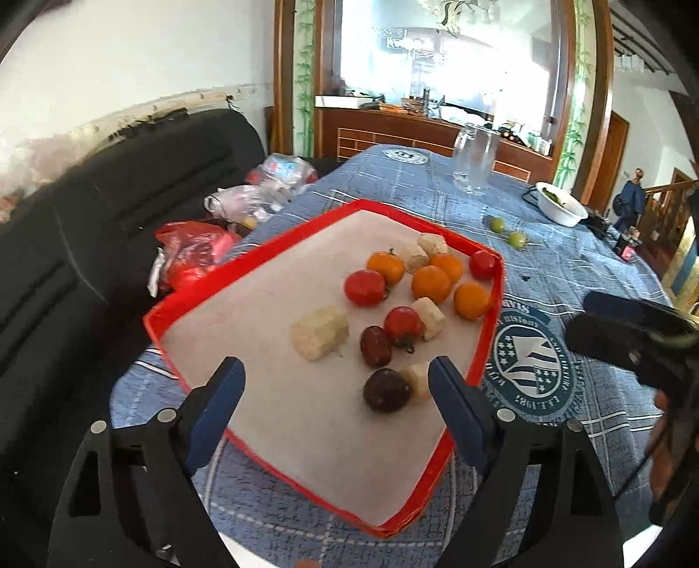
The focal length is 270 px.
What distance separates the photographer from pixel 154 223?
712 mm

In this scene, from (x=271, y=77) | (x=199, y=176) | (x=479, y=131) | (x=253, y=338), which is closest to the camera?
(x=253, y=338)

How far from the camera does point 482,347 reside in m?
0.179

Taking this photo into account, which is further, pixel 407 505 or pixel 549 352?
pixel 549 352

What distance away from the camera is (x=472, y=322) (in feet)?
0.712

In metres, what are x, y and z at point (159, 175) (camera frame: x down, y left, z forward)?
(-0.377, 0.600, 0.717)

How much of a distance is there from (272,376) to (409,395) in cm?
8.8

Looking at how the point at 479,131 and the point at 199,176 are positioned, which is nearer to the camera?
the point at 479,131

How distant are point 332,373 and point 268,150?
1.767 meters

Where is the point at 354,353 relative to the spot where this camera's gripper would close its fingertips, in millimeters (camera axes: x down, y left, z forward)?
(13, -13, 57)

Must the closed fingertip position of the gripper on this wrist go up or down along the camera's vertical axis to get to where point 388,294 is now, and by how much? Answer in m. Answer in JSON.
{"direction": "up", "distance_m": 0.028}

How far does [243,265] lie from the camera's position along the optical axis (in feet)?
0.734

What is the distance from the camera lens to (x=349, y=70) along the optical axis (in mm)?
1150

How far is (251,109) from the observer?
1.325m

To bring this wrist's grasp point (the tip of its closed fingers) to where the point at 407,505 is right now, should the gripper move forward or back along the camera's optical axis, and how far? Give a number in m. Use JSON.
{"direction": "back", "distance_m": 0.033}

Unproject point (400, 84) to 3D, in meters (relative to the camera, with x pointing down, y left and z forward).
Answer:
(-1.071, -0.342, 1.107)

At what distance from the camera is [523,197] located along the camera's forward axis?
21.26 inches

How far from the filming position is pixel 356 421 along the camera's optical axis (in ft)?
0.488

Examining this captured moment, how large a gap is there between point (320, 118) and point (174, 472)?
146.5 centimetres

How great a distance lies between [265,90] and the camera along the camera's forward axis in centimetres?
135.8

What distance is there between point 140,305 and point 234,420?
0.742m

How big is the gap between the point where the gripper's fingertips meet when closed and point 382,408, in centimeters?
4.8

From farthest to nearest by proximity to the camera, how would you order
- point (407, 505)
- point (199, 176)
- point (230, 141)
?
point (230, 141), point (199, 176), point (407, 505)

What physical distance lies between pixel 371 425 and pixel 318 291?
0.126m

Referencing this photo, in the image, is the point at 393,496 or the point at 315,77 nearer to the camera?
the point at 393,496

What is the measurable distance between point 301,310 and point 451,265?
14.6cm

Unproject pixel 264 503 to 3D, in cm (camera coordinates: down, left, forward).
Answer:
(11.8, 3.9, 10.7)
